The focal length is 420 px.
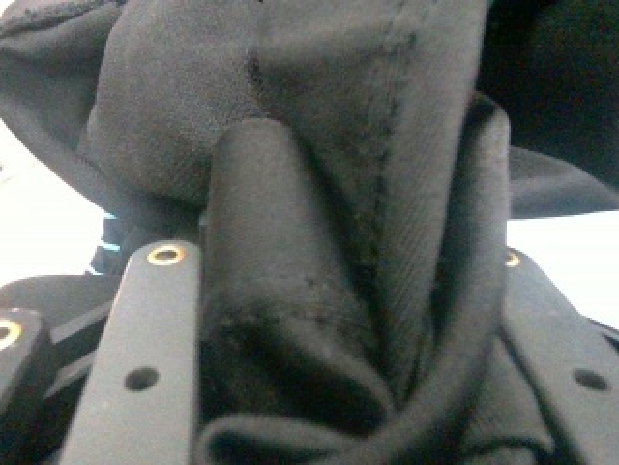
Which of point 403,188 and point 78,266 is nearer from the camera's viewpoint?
point 403,188

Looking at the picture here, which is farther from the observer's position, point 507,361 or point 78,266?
point 78,266

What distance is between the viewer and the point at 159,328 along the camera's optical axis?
0.065 metres

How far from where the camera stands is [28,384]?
0.190 ft

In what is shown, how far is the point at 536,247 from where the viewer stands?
39.5 centimetres

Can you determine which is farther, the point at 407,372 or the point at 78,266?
the point at 78,266

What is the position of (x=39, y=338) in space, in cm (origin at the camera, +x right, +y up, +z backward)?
(-4.3, -1.7, -6.3)

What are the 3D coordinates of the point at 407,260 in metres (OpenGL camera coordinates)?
(0.016, -0.005, -0.070)

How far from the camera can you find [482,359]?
0.062 meters

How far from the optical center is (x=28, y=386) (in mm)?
58

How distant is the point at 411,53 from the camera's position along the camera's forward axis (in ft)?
0.230

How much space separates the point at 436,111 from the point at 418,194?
0.045 feet

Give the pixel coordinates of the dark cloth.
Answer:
(337,194)

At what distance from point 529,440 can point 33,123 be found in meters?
0.145

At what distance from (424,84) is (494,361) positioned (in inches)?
1.75

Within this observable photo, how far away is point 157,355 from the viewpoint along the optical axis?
60 mm

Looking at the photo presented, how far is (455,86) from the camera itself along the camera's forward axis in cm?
7.0
